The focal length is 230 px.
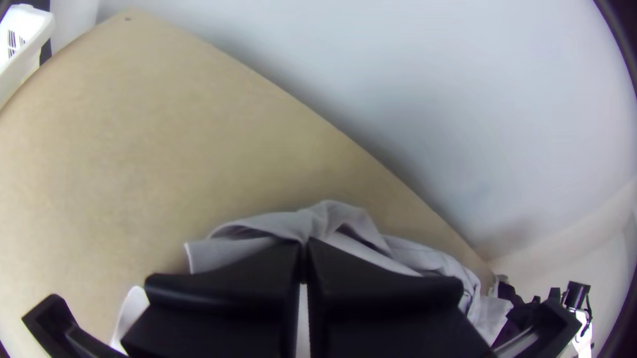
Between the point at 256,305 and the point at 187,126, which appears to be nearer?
the point at 256,305

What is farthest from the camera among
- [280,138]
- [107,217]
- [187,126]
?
[280,138]

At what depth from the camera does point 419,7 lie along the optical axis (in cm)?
24.8

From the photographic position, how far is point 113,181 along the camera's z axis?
108 millimetres

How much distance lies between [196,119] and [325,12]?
0.999ft

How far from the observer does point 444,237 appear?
32.5 centimetres

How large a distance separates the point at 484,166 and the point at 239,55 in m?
0.634

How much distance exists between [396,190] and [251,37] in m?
0.378

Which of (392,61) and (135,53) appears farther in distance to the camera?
(392,61)

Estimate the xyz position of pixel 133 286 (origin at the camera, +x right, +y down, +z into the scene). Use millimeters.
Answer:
(-96, 58, 94)

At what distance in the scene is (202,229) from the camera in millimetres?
133

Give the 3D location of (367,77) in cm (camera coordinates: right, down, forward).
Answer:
(12.2, -19.9, 38.7)

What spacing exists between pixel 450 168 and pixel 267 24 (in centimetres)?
52.8

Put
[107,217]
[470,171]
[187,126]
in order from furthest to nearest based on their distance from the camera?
[470,171], [187,126], [107,217]

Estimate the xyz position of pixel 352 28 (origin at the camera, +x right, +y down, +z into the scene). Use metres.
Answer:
(0.085, -0.263, 0.316)

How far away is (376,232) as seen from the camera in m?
0.215

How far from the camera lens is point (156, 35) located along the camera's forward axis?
165 mm

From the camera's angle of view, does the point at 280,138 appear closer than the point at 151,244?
No

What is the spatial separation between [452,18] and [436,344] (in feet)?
1.396

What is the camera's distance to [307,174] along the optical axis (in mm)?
204

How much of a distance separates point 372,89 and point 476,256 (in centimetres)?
46.0

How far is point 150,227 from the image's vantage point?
4.48 inches

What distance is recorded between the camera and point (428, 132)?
43.8cm
